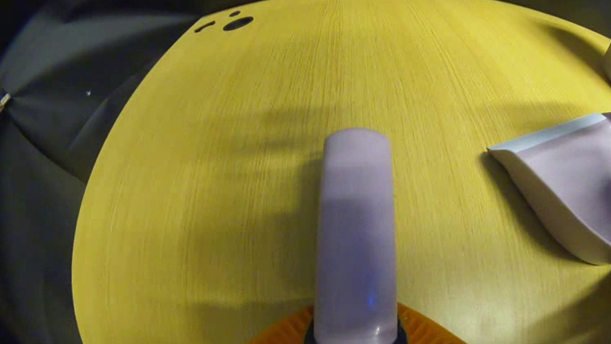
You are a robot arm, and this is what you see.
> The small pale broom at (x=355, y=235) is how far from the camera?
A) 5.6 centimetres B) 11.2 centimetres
B) 11.2 centimetres
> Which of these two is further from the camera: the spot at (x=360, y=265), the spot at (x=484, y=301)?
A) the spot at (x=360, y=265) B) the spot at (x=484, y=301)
B) the spot at (x=484, y=301)
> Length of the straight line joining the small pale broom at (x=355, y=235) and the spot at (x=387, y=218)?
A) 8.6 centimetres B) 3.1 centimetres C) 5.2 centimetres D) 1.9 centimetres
D) 1.9 centimetres
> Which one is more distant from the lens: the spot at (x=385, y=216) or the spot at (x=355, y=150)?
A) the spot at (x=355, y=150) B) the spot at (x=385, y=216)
A) the spot at (x=355, y=150)
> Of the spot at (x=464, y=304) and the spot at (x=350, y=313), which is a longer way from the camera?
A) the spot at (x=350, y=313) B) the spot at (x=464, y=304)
B) the spot at (x=464, y=304)
